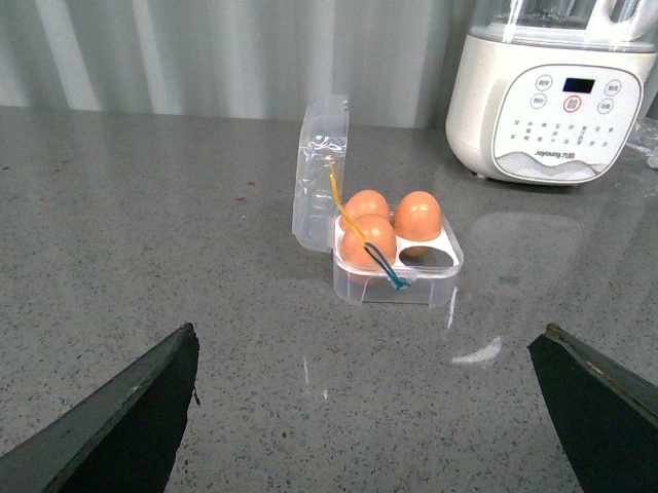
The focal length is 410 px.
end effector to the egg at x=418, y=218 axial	0.223 metres
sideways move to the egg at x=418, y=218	right 0.064 metres
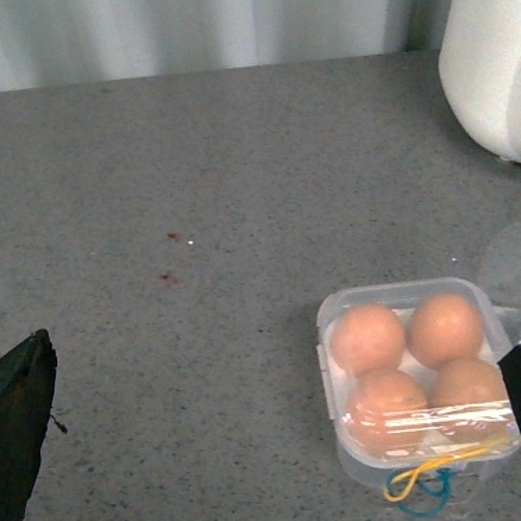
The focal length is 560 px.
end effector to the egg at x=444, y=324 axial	0.167 metres
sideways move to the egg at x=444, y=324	right 0.113 metres
